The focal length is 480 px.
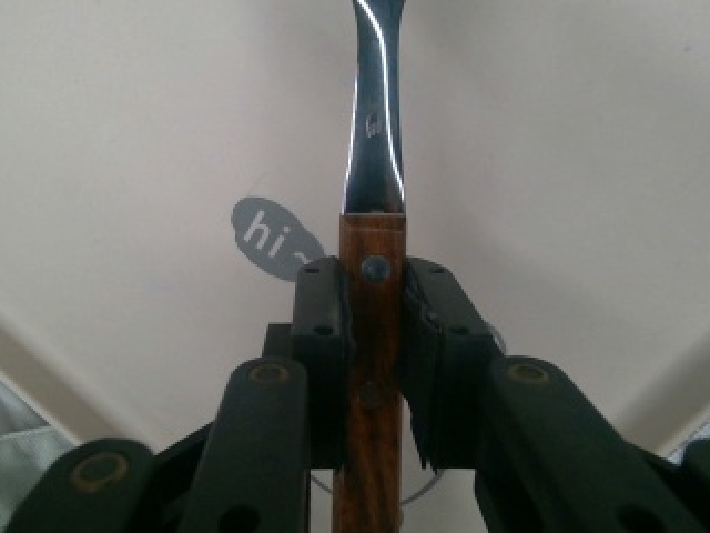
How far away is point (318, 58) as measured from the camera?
135 mm

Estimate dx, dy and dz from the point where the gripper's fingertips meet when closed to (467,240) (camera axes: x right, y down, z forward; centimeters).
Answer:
(2.9, -1.4, 2.6)

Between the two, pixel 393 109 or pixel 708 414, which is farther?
pixel 708 414

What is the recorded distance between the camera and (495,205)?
0.450 ft

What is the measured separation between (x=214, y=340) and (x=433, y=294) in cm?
8.6

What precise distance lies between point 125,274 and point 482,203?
0.110 m

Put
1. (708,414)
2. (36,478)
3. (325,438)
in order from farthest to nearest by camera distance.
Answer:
(36,478) → (708,414) → (325,438)

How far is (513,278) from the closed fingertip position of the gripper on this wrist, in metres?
0.050

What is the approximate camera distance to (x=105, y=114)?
0.141 m

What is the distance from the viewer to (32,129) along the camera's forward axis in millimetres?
143

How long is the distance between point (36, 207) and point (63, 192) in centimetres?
1.1

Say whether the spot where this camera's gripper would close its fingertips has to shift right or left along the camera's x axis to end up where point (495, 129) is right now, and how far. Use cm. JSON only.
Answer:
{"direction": "right", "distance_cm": 3.6}

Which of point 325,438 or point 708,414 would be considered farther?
point 708,414

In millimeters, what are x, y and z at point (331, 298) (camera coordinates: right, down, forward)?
(-4, 6, 85)

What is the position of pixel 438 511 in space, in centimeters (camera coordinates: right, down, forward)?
(2.5, 7.5, 14.9)

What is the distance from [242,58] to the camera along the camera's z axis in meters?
0.137

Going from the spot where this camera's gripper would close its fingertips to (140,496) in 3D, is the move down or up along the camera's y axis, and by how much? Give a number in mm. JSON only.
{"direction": "down", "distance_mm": 18}

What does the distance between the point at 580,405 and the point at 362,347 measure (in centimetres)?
4.1

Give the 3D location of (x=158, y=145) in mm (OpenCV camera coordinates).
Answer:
(-59, -36, 141)

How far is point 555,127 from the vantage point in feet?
0.438

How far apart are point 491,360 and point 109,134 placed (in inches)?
5.07

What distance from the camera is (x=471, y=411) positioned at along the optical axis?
0.075 metres

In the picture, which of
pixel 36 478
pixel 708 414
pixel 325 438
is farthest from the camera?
pixel 36 478

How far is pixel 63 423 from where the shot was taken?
0.141 metres

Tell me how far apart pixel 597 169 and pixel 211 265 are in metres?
0.113

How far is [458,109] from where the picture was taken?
135 millimetres

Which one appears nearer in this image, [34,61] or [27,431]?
[34,61]
